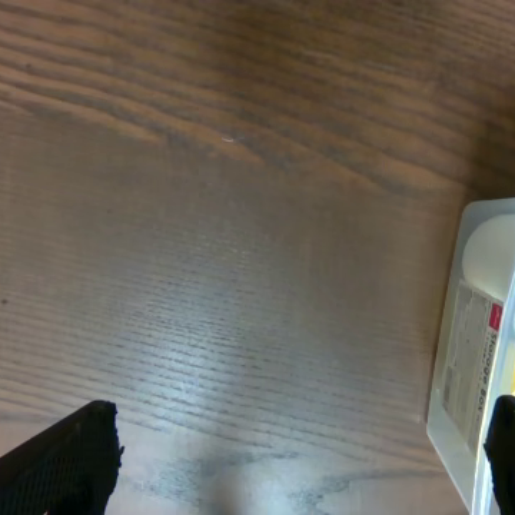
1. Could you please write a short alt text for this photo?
A brown wood-grain surface with a pale plastic container at the right edge and dark gripper fingers in the lower corners.
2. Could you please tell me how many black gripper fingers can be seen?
Two black gripper fingers can be seen.
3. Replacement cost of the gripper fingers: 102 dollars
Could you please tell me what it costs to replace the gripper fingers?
102 dollars
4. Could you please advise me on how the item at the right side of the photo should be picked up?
Grip it gently by its sides and keep it level so that nothing inside shifts or spills.
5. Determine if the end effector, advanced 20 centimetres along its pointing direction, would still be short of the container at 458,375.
No.
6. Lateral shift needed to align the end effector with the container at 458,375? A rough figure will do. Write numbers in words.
Right by nine centimetres.
